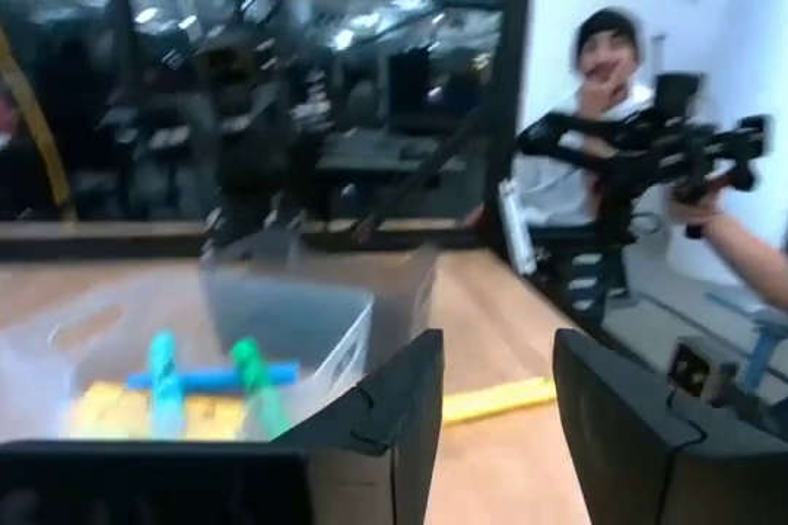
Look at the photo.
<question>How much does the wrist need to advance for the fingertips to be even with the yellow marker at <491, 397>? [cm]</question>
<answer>23.4 cm.</answer>
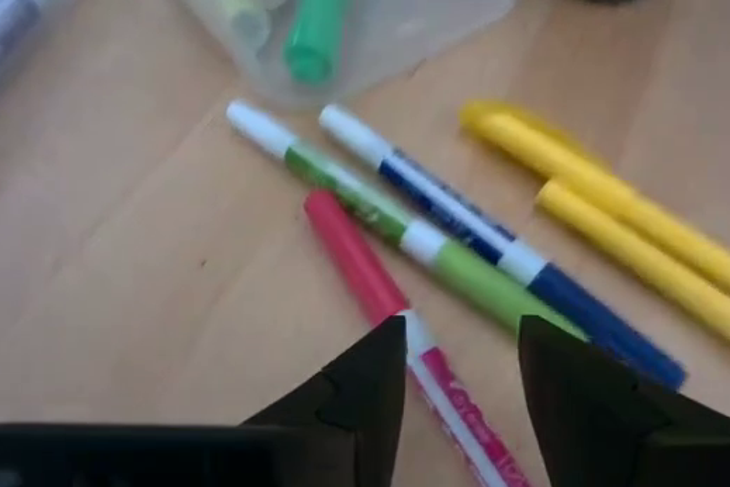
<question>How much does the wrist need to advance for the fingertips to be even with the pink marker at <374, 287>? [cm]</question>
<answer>2.3 cm.</answer>
